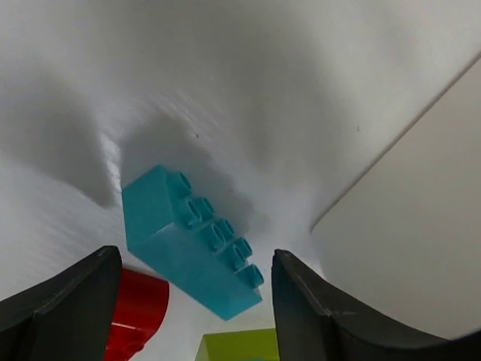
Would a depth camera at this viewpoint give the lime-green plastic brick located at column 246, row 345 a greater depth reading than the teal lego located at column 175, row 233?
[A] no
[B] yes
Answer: [B] yes
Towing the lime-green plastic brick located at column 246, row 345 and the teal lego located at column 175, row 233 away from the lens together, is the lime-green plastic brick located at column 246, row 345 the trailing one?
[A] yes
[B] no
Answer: [B] no
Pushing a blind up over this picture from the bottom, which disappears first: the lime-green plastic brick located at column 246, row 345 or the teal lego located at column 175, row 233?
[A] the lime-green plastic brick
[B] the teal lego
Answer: [A] the lime-green plastic brick
